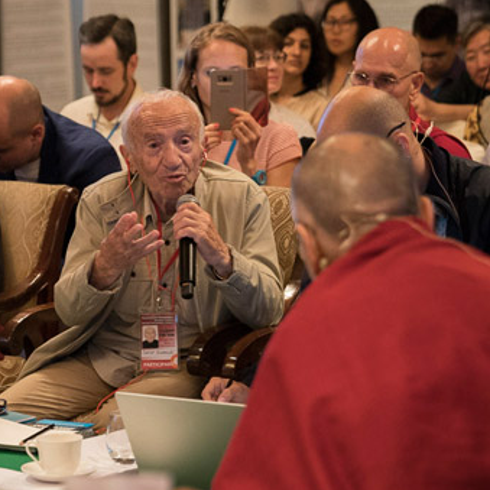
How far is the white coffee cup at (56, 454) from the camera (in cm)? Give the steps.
Edge pixels: (58, 429), (58, 479)
Physical span ~ 9.7 cm
Span in pixels = 479 - 429 = 50 px
Focal length ~ 1210 px
Depth = focal length * physical span / span in pixels = 1210 * 9.7 / 50 = 234.7 cm
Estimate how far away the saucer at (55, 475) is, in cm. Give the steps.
Edge pixels: (21, 467), (95, 471)
Physical span ~ 14.7 cm
Span in pixels = sqrt((95 - 21)**2 + (471 - 467)**2) = 74 px
Depth = focal length * physical span / span in pixels = 1210 * 14.7 / 74 = 240.4 cm
